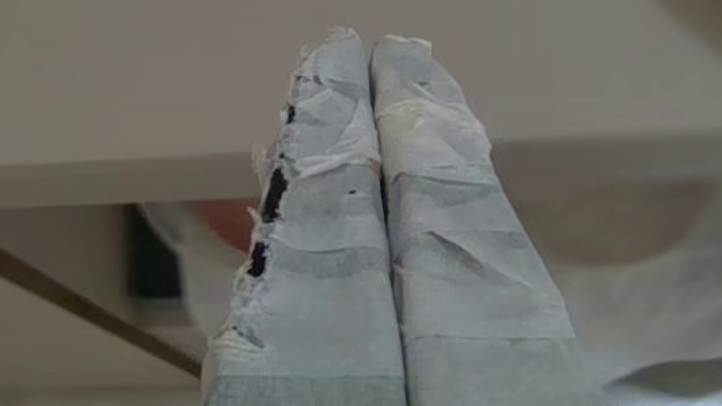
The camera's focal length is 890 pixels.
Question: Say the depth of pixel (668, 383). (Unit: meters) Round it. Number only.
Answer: 1.16

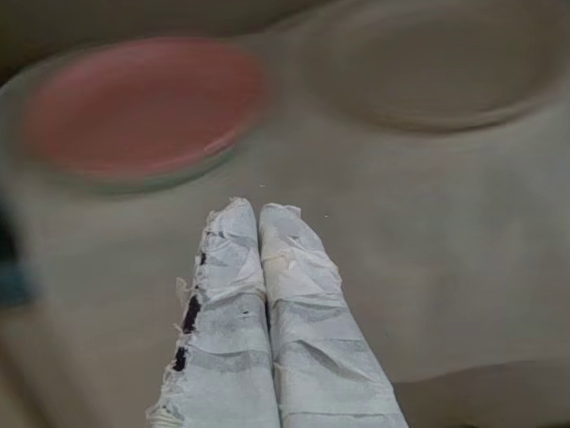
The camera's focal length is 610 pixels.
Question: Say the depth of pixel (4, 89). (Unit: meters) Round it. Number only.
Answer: 0.55

